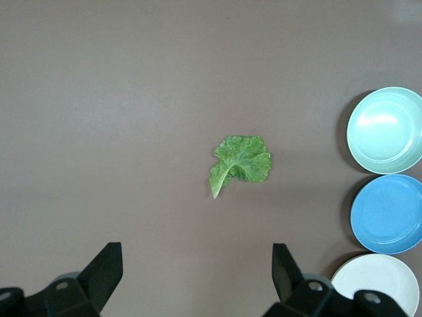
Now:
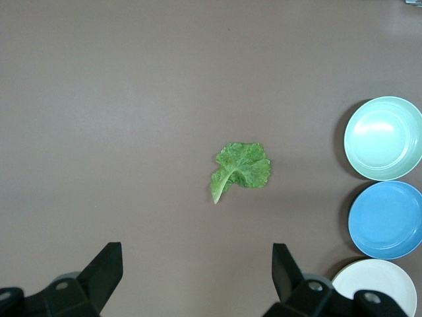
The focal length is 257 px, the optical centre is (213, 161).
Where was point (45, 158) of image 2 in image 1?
[40, 153]
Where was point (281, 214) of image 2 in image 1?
[282, 209]
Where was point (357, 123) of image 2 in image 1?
[360, 115]
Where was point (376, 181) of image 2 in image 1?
[380, 175]
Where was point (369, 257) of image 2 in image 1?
[371, 251]
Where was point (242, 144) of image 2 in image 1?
[242, 138]
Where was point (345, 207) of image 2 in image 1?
[348, 201]
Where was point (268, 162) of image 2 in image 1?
[268, 155]
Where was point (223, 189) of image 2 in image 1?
[223, 183]
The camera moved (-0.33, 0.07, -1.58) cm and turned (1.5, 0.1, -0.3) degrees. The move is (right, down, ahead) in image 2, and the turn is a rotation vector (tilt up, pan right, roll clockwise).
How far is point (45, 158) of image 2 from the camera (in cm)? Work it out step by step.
Same point in image 1: (40, 153)
Lens distortion: small
Without the rotation = (40, 153) rotated by (-1.5, -0.1, 0.3) degrees = (39, 159)
Shift in x = 39 - 45 = -6 px, too small to triangulate
Estimated depth ≈ 61.9 cm
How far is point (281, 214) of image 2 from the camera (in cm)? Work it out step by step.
Same point in image 1: (282, 209)
Lens distortion: small
Without the rotation = (282, 209) rotated by (-1.5, -0.1, 0.3) degrees = (282, 216)
Shift in y = 216 - 214 = 2 px, too small to triangulate
Estimated depth ≈ 64.1 cm
